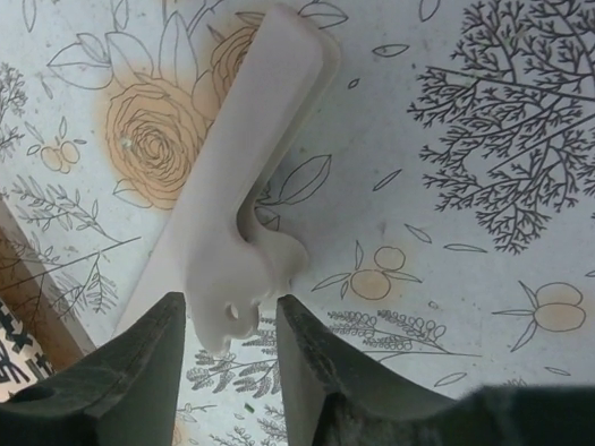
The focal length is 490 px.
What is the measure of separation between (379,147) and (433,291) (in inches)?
1.72

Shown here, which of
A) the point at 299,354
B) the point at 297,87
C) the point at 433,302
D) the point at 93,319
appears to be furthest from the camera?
the point at 93,319

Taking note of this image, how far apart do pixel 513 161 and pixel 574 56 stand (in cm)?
2.4

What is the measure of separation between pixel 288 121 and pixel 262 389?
107 mm

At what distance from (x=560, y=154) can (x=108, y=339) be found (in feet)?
0.585

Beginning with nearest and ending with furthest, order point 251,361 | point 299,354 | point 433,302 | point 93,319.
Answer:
1. point 299,354
2. point 433,302
3. point 251,361
4. point 93,319

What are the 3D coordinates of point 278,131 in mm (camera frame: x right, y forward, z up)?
(-5, 128, 23)

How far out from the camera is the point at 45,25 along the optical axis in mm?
145

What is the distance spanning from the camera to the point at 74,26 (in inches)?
5.58

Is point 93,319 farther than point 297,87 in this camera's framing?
Yes

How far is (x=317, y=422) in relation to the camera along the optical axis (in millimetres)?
77

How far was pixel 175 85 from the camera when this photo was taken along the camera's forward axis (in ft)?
0.457

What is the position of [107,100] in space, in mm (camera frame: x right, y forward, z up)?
(-60, 149, 39)

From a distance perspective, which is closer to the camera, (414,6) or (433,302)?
(414,6)

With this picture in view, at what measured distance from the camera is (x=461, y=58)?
114 millimetres

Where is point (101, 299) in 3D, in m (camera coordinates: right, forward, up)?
(-0.082, 0.194, -0.032)

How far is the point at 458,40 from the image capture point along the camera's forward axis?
0.369 feet

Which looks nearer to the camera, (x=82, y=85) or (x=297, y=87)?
(x=297, y=87)

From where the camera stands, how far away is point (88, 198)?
17.1cm

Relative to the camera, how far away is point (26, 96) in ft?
0.524

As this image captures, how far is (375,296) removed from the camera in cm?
14.8

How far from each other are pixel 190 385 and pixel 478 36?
6.35 inches

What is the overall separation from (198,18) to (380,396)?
0.341 feet
